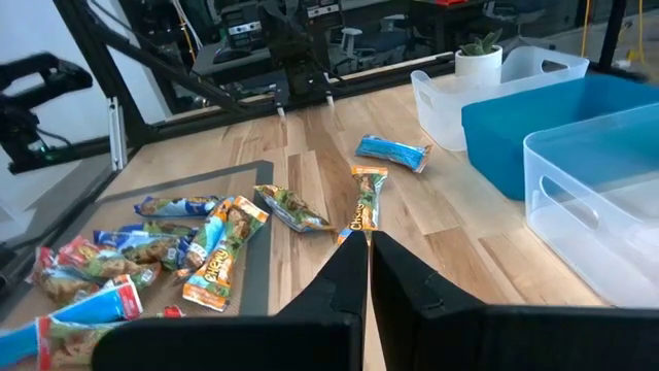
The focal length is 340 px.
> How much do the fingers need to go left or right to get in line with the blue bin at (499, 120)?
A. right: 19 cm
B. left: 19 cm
A
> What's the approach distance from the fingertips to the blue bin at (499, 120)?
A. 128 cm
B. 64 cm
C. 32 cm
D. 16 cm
C
